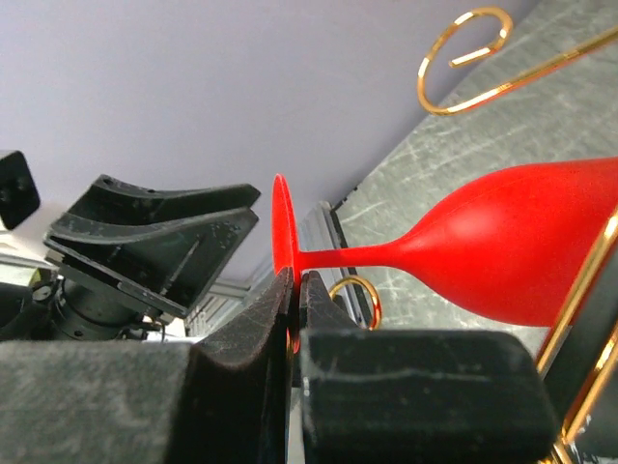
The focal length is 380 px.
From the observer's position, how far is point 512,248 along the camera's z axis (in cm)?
15.4

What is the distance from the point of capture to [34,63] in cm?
43.4

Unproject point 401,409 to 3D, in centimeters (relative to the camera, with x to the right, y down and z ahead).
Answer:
(0.7, 1.4, 3.0)

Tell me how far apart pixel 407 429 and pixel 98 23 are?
526 millimetres

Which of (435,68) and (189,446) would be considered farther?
(435,68)

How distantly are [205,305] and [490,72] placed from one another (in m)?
0.86

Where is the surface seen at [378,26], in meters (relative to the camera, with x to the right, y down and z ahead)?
(0.081, -0.267, 0.496)

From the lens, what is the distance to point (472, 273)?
16.0 cm

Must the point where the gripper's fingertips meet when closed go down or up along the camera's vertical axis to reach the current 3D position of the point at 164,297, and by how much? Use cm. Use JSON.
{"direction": "down", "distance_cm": 2.8}

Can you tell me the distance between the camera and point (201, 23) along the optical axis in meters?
0.45

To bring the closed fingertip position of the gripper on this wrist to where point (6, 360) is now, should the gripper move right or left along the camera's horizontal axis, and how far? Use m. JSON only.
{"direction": "left", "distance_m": 0.024}

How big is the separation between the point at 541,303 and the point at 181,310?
210 mm

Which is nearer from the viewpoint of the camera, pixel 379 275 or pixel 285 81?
pixel 285 81

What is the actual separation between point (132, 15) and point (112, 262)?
1.087 ft

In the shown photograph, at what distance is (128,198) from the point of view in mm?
279

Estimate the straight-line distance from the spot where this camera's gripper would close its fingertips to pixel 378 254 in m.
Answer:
0.04

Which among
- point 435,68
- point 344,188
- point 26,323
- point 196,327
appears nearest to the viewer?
point 26,323

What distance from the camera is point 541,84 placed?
455mm

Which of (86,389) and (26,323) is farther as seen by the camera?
(26,323)

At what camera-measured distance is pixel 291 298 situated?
0.378 ft

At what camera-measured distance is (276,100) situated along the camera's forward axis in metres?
0.55

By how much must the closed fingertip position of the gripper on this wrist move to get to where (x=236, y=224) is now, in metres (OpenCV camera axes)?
(-0.049, -0.020, 0.100)

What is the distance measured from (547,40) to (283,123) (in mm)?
363

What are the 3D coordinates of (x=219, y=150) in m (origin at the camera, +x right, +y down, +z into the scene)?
(-0.150, -0.123, 0.590)

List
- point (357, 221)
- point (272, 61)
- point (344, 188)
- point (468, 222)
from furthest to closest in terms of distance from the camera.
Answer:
point (344, 188) > point (357, 221) > point (272, 61) > point (468, 222)

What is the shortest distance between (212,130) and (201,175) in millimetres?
91

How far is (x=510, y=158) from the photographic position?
1.511ft
